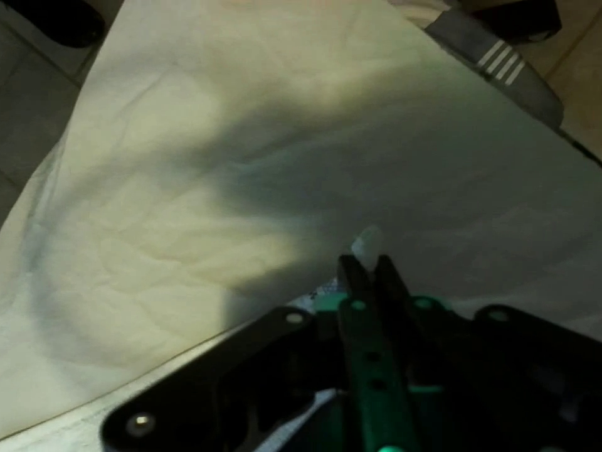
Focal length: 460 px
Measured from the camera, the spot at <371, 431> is 7.4 centimeters away.
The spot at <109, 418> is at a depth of 8.5 centimeters.
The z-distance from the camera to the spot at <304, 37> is 20.1 centimeters.
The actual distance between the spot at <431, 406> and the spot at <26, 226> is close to 21.3 centimeters.
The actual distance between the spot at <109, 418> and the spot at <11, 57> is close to 137.2 centimeters.
